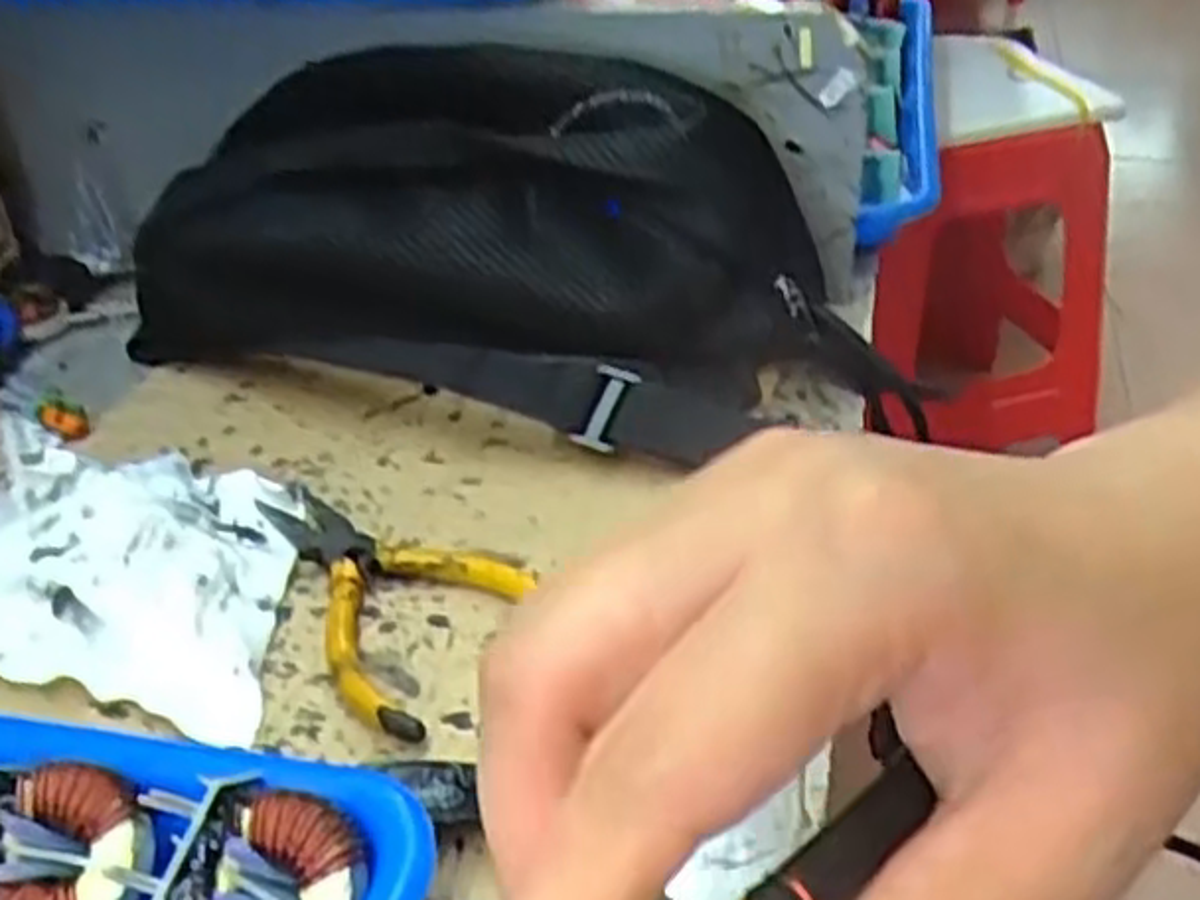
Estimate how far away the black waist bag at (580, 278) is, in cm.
48.7
